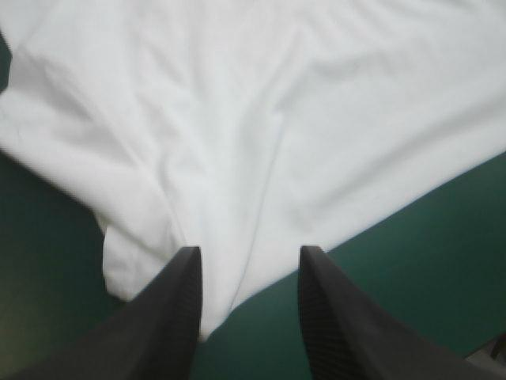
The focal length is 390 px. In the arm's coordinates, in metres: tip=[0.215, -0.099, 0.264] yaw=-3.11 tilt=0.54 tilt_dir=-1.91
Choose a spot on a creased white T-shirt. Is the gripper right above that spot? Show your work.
Creased white T-shirt: at (248, 131)
Going straight down, the gripper lands at: (202, 246)
Error right in the image ≈ 0.038 m
Error up in the image ≈ 0.090 m
Image right, in the arm's axes = (cos(yaw), sin(yaw)) = (cos(-3.11), sin(-3.11)) = (-1.000, -0.032)
Image up, in the arm's axes = (-sin(yaw), cos(yaw)) = (0.032, -1.000)
Move = error right * image right + error up * image up = 0.038 * (-1.000, -0.032) + 0.090 * (0.032, -1.000) = (-0.035, -0.091) m
New position = tip + move = (0.215, -0.099) + (-0.035, -0.091) = (0.180, -0.190) m
Length of the move = sqrt((-0.035)^2 + (-0.091)^2) = 0.097 m
Lined up (within 0.02 m)? 0.097 >= 0.02, so no
